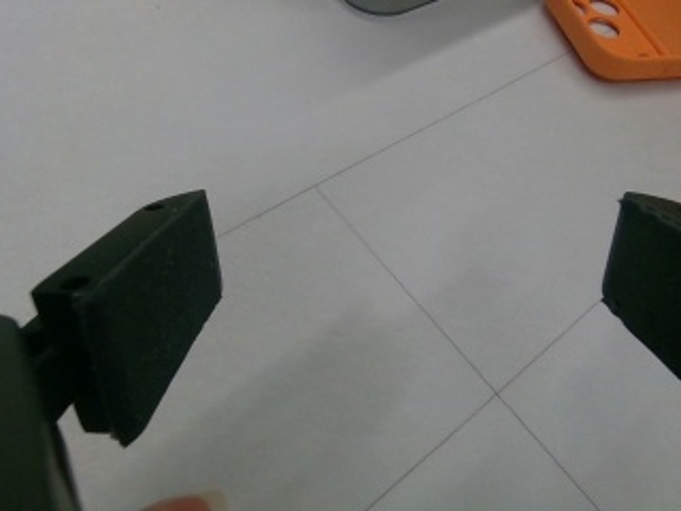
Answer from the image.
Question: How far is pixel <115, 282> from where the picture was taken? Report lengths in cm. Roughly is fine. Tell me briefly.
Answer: Pixel <115, 282> lies at roughly 7 cm from the camera.

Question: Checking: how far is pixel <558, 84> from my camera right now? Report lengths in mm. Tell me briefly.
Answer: From the viewpoint of this photo, pixel <558, 84> is 201 mm away.

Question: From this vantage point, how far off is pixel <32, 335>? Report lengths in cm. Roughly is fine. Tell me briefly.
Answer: Measured from the camera, pixel <32, 335> is 7 cm away.

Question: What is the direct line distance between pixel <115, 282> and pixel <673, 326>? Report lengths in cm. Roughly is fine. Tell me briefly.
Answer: The direct distance between pixel <115, 282> and pixel <673, 326> works out to 9 cm.

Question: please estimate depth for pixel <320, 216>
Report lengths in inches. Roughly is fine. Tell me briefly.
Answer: From the lens, pixel <320, 216> is about 6 in away.

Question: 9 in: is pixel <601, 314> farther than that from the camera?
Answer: No.

